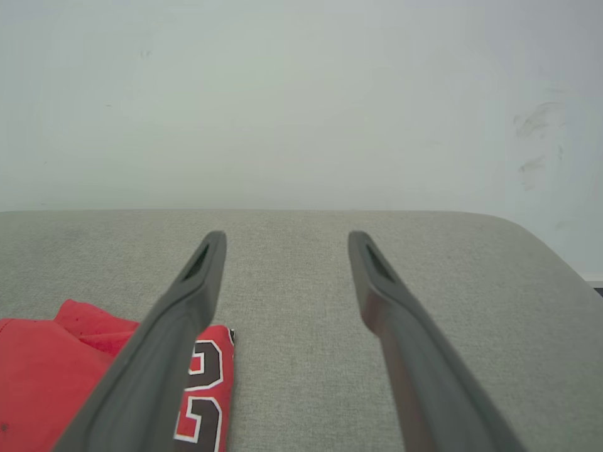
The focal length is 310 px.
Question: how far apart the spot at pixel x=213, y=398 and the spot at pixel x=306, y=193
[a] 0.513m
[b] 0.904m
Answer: a

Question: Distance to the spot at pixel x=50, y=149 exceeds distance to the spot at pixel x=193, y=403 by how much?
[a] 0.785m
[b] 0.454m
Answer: b

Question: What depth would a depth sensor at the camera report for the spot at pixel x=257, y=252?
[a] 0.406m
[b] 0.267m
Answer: a

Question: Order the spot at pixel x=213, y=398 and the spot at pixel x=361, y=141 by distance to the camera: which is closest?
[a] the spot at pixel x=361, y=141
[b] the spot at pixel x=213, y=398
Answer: b

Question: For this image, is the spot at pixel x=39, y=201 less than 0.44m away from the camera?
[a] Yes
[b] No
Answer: b

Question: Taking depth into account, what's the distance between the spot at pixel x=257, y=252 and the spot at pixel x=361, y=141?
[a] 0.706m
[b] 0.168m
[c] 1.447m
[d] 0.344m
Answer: d

